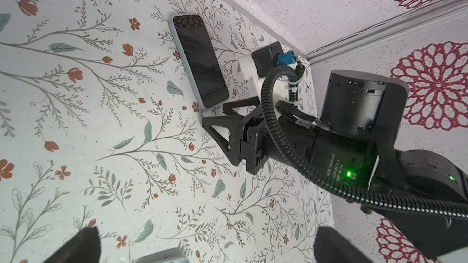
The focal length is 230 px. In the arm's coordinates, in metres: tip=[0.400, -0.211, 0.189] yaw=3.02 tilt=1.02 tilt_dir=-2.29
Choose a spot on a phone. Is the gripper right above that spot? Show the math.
Phone: pixel (189, 33)
Going straight down, the gripper lands at: (75, 213)
Offset right in the picture ≈ 0.123 m
Offset up in the picture ≈ 0.246 m
Picture right, in the arm's axes = (cos(yaw), sin(yaw)) = (cos(3.02), sin(3.02)) = (-0.993, 0.121)
Picture up, in the arm's axes = (-sin(yaw), cos(yaw)) = (-0.121, -0.993)
Move = offset right * picture right + offset up * picture up = 0.123 * (-0.993, 0.121) + 0.246 * (-0.121, -0.993) = (-0.152, -0.229) m
Goal = tip + move = (0.400, -0.211) + (-0.152, -0.229) = (0.248, -0.440) m
Length of the move = sqrt((-0.152)^2 + (-0.229)^2) = 0.275 m
Lined up (within 0.02 m)? 0.275 >= 0.02, so no
